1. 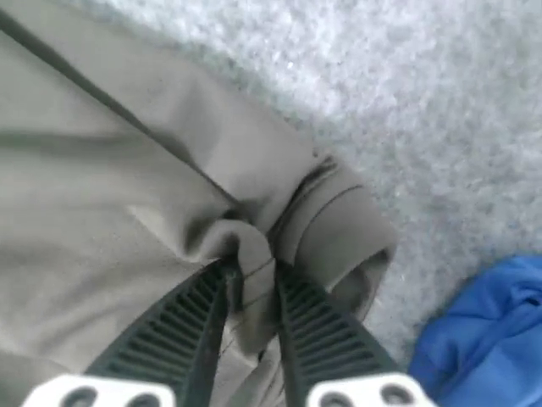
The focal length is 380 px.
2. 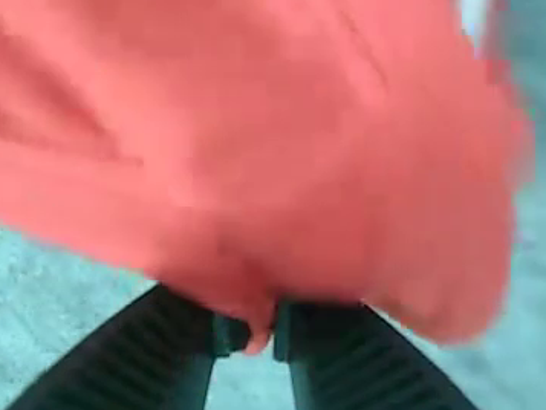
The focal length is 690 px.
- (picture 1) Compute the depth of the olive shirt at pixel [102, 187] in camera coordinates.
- The depth is 12.2cm.
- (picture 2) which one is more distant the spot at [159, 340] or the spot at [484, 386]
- The spot at [484, 386] sits farther back.
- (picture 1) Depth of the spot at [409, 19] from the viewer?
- It's about 11.6cm away.
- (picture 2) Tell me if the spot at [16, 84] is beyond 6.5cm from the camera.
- Yes.
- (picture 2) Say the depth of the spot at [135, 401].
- I'd say 9.6cm.
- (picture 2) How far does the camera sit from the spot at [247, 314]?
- Maybe 12.7cm.
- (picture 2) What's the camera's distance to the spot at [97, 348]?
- 10.4cm from the camera.
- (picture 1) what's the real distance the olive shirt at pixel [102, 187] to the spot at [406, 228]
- Roughly 10.5cm in a straight line.
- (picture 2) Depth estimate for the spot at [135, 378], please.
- Estimated at 10.0cm.
